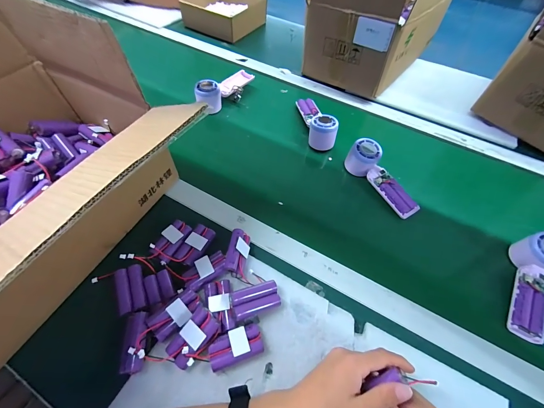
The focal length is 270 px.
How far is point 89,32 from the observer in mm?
302

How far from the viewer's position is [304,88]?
692 mm

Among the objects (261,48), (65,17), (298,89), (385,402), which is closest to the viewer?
(385,402)

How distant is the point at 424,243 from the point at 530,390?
31.6cm

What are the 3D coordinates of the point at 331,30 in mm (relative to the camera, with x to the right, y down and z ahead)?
(137, -401, 623)

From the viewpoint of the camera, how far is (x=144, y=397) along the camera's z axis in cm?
31.0

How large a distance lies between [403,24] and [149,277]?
2.124 feet

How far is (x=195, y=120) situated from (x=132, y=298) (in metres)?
0.255

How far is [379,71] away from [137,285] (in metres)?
0.635

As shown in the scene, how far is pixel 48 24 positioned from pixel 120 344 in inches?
15.82

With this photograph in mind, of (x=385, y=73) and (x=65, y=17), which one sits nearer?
(x=65, y=17)

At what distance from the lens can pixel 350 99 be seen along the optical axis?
2.208 feet

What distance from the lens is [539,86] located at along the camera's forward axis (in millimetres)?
524

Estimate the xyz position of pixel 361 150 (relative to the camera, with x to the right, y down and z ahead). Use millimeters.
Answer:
(168, -101, 503)

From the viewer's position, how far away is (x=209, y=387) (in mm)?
322

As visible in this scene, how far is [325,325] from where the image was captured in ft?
1.200

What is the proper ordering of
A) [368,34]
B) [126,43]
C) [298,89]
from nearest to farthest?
[368,34] → [298,89] → [126,43]

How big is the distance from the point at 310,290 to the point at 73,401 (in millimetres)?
317

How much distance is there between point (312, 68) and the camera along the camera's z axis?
0.694 m

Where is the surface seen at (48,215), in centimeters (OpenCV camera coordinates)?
(-18.8, 1.0, 22.7)

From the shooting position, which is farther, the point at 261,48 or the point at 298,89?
the point at 261,48

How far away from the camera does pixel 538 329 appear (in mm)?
365

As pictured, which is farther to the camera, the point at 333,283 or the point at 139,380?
the point at 333,283
